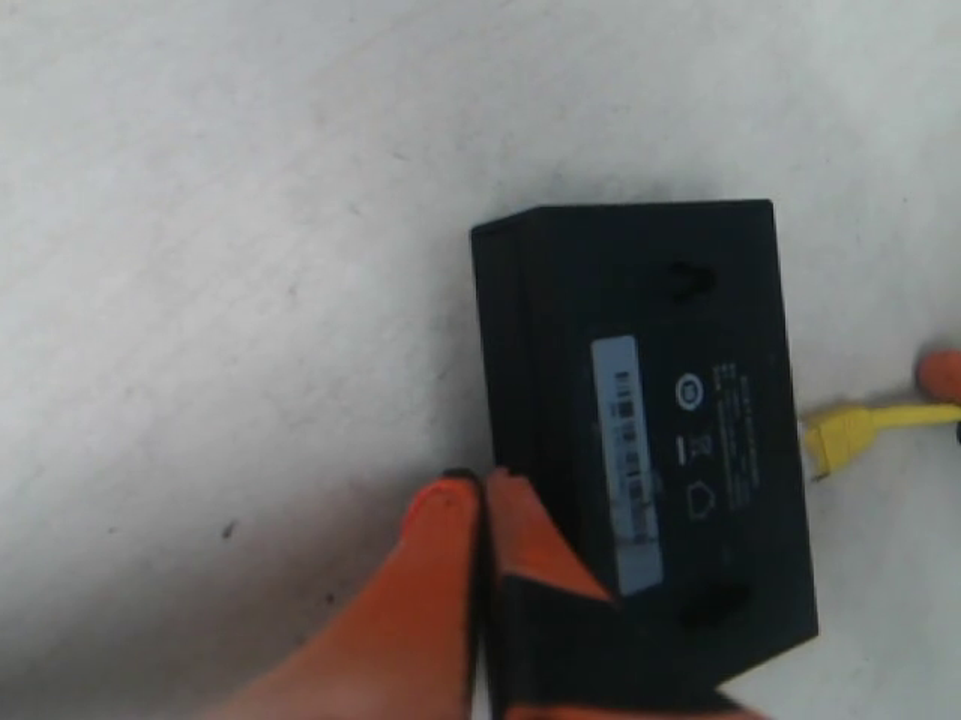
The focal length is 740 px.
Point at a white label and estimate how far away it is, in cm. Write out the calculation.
Position in the image: (626, 458)
Edge pixels: (613, 338), (642, 590)
Span in the image = sqrt((642 - 613)^2 + (590 - 338)^2) = 254 px
Physical span ≈ 4.1 cm
Distance = focal length * physical span / span in the image = 740 * 4.1 / 254 = 11.9 cm
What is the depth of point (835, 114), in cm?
19.6
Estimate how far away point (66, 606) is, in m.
0.100
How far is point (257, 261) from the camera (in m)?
0.115
